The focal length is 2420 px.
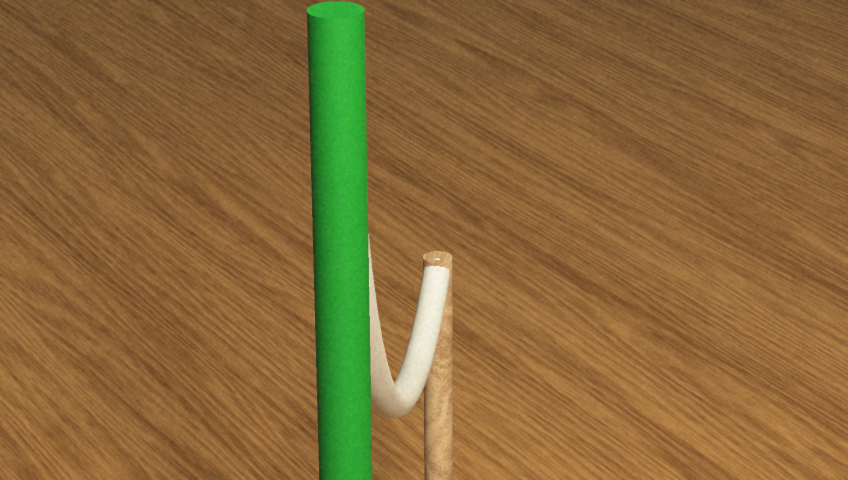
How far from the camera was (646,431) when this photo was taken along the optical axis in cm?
131.8

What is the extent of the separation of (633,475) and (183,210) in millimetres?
462

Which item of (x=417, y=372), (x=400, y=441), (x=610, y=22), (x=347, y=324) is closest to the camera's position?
(x=347, y=324)

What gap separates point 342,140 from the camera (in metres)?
0.791

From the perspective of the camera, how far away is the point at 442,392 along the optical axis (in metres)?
1.088

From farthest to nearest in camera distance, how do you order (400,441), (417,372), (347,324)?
(400,441), (417,372), (347,324)

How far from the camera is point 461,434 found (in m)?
1.316

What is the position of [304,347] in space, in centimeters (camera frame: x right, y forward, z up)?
(-7.0, 141.9, -6.3)

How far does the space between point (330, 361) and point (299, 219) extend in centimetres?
78.1

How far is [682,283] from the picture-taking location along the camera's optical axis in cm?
150.1

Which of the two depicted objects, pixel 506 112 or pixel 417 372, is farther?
pixel 506 112

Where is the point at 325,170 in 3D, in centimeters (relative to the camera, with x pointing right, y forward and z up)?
(-3.2, 79.6, 2.3)

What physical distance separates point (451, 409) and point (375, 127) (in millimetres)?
687

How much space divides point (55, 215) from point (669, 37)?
1.898 ft

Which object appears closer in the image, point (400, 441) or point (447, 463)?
point (447, 463)

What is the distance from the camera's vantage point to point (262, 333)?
4.716 feet

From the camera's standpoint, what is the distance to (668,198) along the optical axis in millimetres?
1631

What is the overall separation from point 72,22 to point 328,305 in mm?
1227

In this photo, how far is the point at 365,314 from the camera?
32.29 inches

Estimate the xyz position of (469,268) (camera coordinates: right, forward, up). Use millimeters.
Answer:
(29, 1524, -18)

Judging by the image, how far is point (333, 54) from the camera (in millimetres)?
779

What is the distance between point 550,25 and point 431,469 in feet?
3.043
